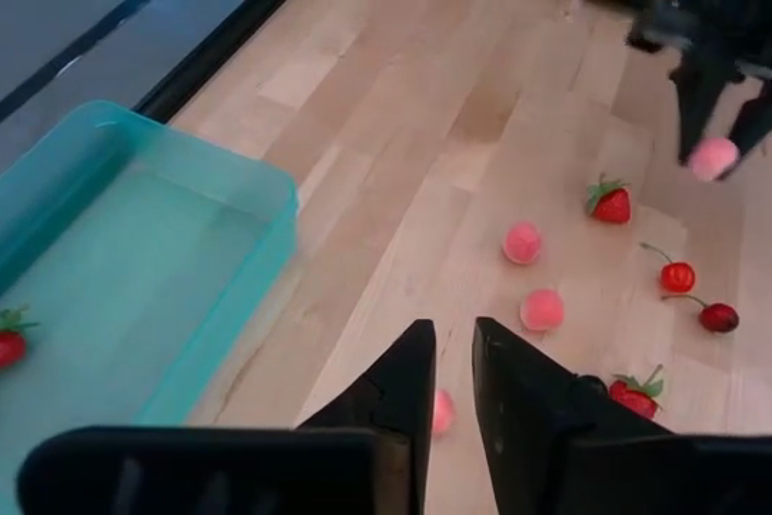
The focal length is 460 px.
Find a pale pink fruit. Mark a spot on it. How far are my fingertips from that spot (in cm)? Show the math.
Where the fingertips would meet: at (450, 344), depth ≈ 11.0 cm
Pale pink fruit: at (715, 155), depth ≈ 35.1 cm
Forward = object depth - fingertip depth = 35.1 - 11.0 = 24.1 cm
Right of the fingertips ≈ 22.6 cm
Down from the fingertips ≈ -10.2 cm
Straight-line distance = √(forward² + right² + down²) = √(24.1² + 22.6² + (-10.2)²) = 34.6 cm
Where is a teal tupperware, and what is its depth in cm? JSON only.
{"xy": [127, 233], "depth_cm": 36.7}
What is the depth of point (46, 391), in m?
0.31
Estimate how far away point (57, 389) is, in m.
0.31
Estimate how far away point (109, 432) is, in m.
0.04
